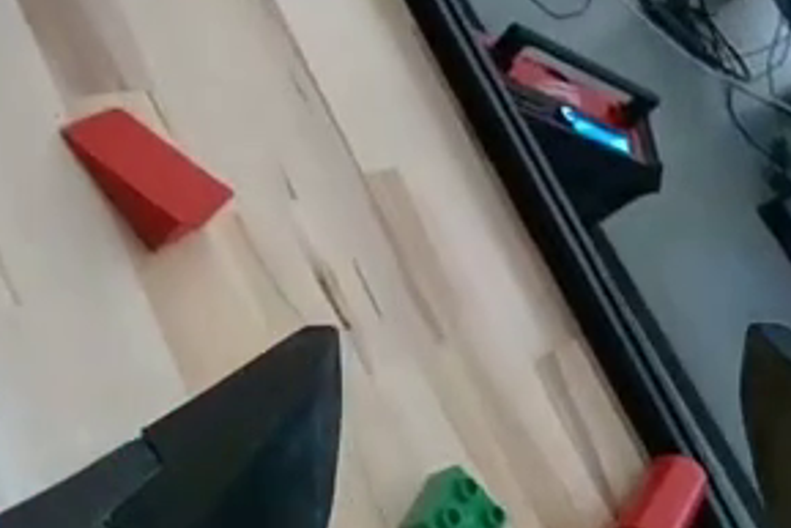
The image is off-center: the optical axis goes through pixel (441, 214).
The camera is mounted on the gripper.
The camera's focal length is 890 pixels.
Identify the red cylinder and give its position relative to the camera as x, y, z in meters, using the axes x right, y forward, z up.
(0.096, 0.420, -0.140)
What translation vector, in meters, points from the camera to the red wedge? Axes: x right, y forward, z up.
(-0.115, 0.340, 0.017)
